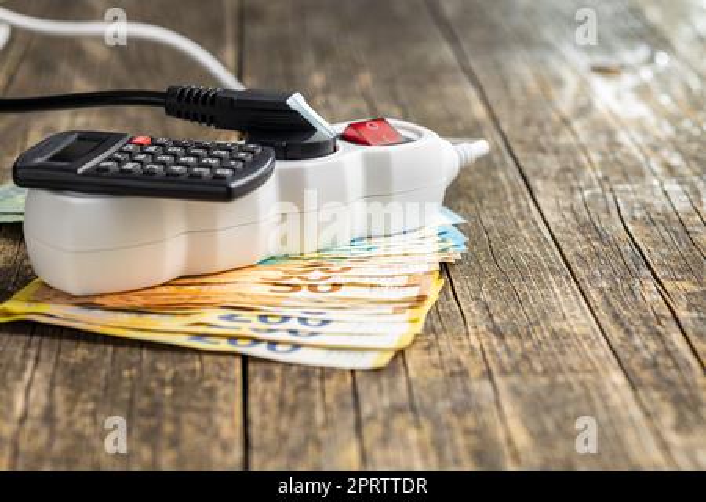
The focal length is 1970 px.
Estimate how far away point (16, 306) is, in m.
0.818
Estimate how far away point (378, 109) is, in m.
1.137
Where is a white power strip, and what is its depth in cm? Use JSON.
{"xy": [243, 221], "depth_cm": 84.3}
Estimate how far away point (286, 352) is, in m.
0.792
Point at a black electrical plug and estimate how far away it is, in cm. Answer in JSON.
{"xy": [258, 118], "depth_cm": 86.4}
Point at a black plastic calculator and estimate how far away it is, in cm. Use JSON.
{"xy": [145, 165], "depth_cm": 80.8}
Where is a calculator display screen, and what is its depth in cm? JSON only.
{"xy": [76, 149], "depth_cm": 82.6}
